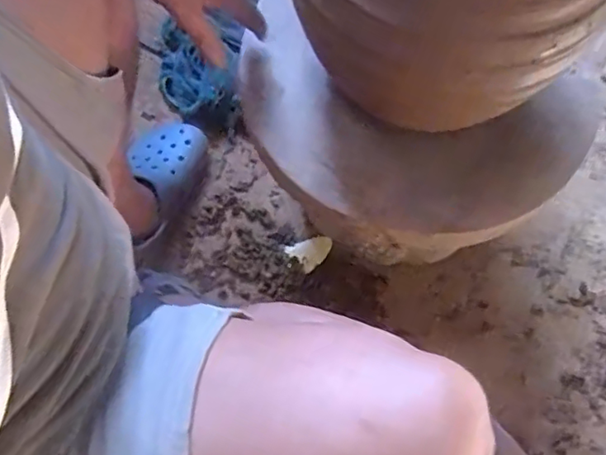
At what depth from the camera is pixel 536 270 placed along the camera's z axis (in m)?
0.850

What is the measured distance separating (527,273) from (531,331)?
0.282 feet

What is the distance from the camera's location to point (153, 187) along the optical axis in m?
0.791

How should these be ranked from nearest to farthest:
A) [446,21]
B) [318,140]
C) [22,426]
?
[22,426], [446,21], [318,140]

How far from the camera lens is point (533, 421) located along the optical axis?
2.503ft

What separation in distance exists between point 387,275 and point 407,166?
0.741ft

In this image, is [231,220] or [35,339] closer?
[35,339]

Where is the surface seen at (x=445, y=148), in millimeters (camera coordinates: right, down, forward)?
(156, -86, 634)

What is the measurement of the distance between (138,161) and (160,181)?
56 mm

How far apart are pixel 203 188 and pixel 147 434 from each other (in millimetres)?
525

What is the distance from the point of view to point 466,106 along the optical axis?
0.499m

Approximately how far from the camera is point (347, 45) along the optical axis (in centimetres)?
47.8

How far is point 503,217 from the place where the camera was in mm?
584

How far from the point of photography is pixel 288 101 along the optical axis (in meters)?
0.648

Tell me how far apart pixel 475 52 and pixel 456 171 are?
200mm

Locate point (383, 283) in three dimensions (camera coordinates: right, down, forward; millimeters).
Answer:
(113, 79, 806)

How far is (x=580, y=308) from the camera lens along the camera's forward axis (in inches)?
32.48

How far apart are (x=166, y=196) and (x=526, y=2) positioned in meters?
0.553

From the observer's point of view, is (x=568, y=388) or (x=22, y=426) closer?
(x=22, y=426)

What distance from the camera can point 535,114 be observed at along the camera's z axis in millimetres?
640

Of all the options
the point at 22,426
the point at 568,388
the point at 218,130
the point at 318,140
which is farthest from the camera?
the point at 218,130

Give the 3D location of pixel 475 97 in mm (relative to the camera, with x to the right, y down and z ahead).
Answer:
(143, -106, 480)
